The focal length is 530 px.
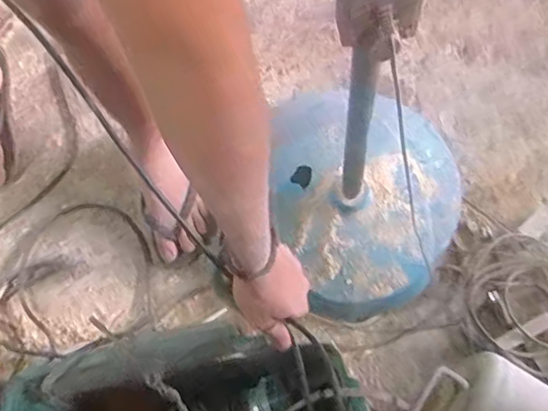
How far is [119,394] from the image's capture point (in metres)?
0.808

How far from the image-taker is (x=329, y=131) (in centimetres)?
92.4

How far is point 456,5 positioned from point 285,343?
3.009 feet

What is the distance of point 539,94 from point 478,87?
0.405ft

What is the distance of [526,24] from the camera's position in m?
1.119

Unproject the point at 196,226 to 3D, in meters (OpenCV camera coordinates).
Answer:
(-0.139, 0.037, 0.968)

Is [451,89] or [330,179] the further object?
[451,89]

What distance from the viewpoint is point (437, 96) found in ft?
3.502

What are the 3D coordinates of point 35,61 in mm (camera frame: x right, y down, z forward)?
(-510, -309, 1163)

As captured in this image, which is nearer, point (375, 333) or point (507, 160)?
point (375, 333)

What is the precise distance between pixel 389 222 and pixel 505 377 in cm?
32.6

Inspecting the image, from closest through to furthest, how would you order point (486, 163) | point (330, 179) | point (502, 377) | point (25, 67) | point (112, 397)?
point (502, 377)
point (112, 397)
point (330, 179)
point (486, 163)
point (25, 67)

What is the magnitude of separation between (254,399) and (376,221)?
1.113 ft

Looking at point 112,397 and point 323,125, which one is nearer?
point 112,397

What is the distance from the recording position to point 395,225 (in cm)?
86.0

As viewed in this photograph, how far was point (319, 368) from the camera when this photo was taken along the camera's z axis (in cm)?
67.3

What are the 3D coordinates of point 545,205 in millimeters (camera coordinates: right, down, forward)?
(494, 1, 945)

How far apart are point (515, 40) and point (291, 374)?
0.861m

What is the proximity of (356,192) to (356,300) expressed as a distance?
0.172 meters

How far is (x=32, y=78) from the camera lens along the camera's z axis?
1.146 metres

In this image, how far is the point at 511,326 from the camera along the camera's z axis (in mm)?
852

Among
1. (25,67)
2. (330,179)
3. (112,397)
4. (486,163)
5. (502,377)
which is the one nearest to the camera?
(502,377)

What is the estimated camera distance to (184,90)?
30.1 centimetres
